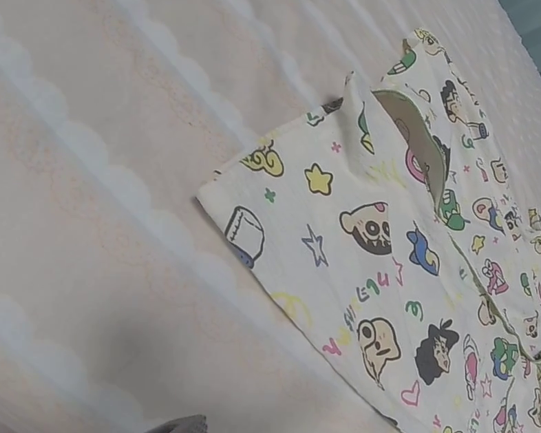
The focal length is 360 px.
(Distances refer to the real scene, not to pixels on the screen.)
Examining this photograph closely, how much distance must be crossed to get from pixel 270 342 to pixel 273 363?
1.2cm

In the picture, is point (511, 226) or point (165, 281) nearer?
point (165, 281)

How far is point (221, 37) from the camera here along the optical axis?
23.1cm

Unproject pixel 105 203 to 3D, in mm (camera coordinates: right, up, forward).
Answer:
(-76, 7, 165)

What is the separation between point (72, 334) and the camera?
0.467ft

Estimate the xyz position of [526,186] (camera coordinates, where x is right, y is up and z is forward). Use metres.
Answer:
(0.443, 0.062, 0.519)

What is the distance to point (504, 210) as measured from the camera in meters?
0.402

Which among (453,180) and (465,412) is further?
(453,180)

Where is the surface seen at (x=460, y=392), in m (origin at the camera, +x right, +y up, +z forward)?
(0.163, -0.159, 0.265)

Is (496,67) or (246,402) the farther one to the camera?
(496,67)

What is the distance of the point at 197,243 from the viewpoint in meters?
0.184

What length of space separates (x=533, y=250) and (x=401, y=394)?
37.0cm

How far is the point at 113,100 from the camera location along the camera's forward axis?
0.180 meters

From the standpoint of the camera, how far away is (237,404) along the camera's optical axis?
16.9 centimetres

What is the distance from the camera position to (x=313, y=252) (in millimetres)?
217

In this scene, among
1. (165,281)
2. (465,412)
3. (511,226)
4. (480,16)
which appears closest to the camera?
(165,281)

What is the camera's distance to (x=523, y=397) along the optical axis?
315 mm

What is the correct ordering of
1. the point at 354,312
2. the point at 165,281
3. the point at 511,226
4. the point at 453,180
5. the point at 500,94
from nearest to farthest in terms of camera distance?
the point at 165,281
the point at 354,312
the point at 453,180
the point at 511,226
the point at 500,94

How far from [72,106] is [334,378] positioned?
0.203 metres

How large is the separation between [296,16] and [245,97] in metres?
0.111

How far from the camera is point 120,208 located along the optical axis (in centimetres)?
16.8

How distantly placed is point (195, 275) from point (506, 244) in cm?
36.5

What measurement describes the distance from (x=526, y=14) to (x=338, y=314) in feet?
5.346
